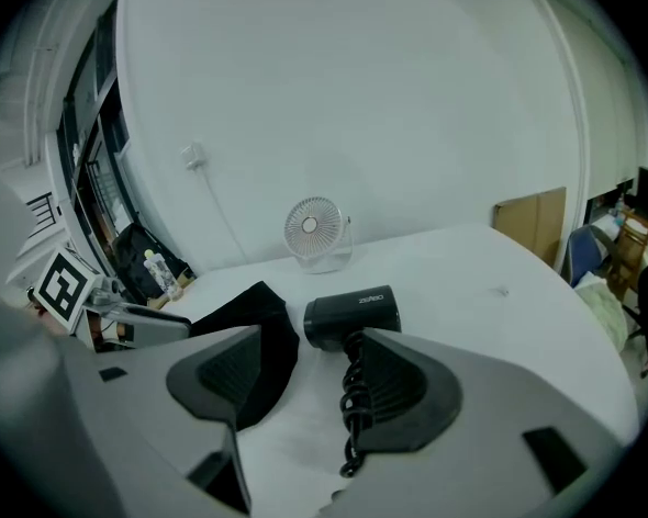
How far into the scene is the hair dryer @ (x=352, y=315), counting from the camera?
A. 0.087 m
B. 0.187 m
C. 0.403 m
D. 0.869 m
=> B
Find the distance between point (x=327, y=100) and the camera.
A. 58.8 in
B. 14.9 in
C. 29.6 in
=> B
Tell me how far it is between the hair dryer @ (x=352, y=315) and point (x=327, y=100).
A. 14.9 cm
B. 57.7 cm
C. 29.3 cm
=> B
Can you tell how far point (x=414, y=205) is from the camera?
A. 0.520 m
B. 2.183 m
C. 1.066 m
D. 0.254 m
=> A
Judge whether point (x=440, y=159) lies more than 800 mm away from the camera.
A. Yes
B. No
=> B
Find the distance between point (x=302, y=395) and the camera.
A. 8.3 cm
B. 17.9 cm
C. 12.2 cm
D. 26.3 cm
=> B
